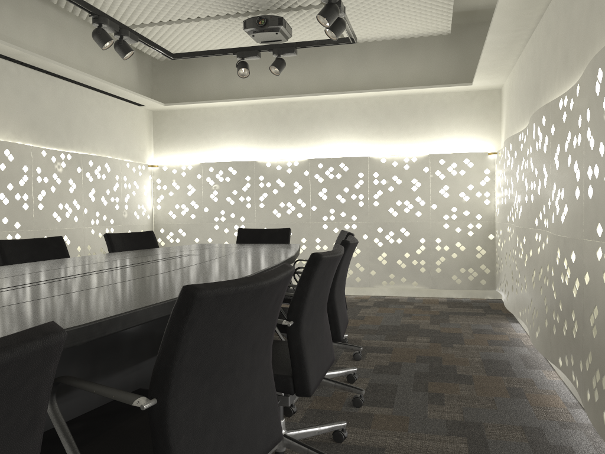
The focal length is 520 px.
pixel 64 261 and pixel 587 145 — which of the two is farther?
pixel 64 261

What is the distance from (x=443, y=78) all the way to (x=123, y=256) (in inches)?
146

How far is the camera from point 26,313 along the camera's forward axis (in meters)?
1.20

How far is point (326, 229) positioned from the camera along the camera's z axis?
5.34 meters

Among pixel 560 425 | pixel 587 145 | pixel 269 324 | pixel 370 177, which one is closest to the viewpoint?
pixel 269 324

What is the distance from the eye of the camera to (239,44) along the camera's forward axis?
503 centimetres

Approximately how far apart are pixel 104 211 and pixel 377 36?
305 cm

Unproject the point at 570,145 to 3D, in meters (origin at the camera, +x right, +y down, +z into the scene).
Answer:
(1.15, -0.35, 2.25)

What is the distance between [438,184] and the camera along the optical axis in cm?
504

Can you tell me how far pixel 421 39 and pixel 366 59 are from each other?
0.57 metres

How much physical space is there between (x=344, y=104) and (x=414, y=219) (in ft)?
4.56

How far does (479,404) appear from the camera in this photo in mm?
2366

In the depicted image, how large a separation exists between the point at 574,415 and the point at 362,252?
3.12m

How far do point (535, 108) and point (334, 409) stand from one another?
2.31m

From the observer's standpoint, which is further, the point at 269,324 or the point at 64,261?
the point at 64,261

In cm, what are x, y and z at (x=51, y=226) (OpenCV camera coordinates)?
(-202, 0, 423)

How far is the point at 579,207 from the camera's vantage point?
6.85 ft

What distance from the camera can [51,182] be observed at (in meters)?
4.26

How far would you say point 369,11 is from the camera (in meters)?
4.28

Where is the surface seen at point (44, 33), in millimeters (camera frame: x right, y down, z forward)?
(-2102, -1572, 4270)

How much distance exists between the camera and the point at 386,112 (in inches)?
208

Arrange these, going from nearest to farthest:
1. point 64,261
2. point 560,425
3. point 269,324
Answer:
point 269,324
point 560,425
point 64,261

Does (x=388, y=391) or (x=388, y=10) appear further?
(x=388, y=10)
